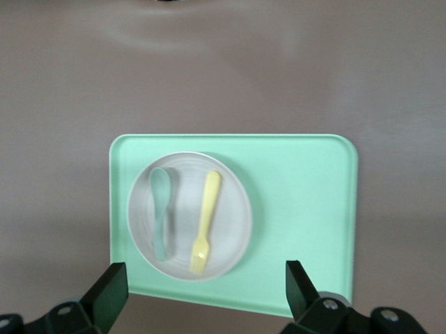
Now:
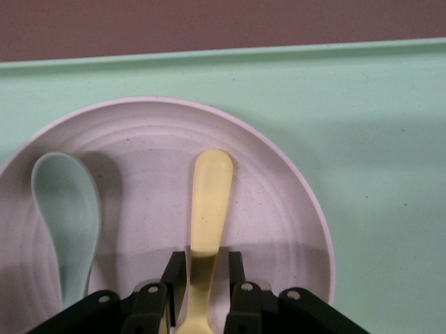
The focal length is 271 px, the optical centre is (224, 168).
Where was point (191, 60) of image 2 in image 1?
[208, 135]
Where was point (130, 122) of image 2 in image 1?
[184, 158]
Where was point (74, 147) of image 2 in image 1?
[164, 165]
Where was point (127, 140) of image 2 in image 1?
[182, 164]
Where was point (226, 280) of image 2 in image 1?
[215, 222]
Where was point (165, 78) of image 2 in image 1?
[198, 141]
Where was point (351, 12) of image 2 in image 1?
[272, 119]
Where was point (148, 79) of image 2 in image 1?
[192, 141]
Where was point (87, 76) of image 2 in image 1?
[170, 138]
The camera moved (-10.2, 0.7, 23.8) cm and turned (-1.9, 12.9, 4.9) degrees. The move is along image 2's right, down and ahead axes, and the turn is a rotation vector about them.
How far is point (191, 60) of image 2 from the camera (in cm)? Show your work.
In image 1: (208, 135)
Lens distortion: small
Without the rotation = (208, 135) rotated by (1.9, -12.9, -4.9) degrees = (141, 129)
Shift in y = 129 - 60 = 69 px
Pixels from centre = 129 - 168 = -39 px
Depth = (focal length × move down - pixels from centre × move ahead) / shift = (271 × 0.7 - (-39) × 23.8) / 69 = (189.7 - (-928.2)) / 69 = 1117.9 / 69 = 16.2 cm
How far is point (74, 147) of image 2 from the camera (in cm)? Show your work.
In image 1: (164, 165)
Lens distortion: small
Without the rotation = (164, 165) rotated by (1.9, -12.9, -4.9) degrees = (95, 164)
Shift in x = 95 - 74 = 21 px
Pixels from centre = 95 - 224 = -129 px
Depth = (focal length × move right - pixels from centre × move ahead) / shift = (271 × (-10.2) - (-129) × 23.8) / 21 = (-2764.2 - (-3070.2)) / 21 = 306 / 21 = 14.6 cm
